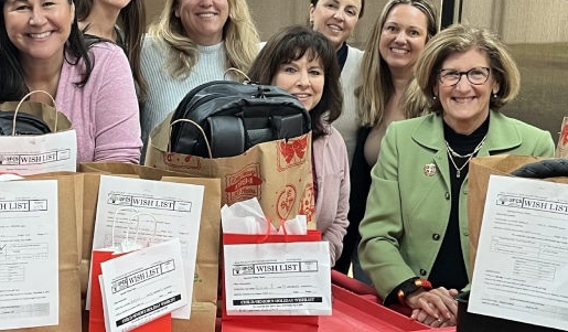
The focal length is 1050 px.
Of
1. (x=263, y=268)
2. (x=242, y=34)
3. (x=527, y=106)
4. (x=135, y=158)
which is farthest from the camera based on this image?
(x=527, y=106)

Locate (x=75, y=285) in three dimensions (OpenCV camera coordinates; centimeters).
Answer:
(-32, 18, 159)

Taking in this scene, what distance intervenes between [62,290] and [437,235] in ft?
3.19

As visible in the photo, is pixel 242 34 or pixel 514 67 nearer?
pixel 514 67

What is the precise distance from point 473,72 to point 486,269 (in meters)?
0.62

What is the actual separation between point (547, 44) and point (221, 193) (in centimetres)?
303

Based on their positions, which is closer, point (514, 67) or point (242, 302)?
point (242, 302)

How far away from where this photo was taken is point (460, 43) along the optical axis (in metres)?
2.32

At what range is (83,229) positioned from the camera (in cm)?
162

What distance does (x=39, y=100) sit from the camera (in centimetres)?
212

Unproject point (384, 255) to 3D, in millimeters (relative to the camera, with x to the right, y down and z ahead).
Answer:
(209, 189, 2237)

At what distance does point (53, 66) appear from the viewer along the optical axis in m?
2.16

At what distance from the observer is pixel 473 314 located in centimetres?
186

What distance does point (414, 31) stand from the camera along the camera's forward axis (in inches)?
117

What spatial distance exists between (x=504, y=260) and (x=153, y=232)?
23.2 inches

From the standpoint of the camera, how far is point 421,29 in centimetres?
297

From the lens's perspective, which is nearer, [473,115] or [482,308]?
[482,308]

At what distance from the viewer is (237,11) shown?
9.73 ft

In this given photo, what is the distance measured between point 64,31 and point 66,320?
0.74 metres

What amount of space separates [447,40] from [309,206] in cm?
70

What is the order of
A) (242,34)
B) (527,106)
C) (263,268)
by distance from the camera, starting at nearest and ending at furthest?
(263,268), (242,34), (527,106)

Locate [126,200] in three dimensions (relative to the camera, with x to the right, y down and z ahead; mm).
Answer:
(-246, 53, 1625)

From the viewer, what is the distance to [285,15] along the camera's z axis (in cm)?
475
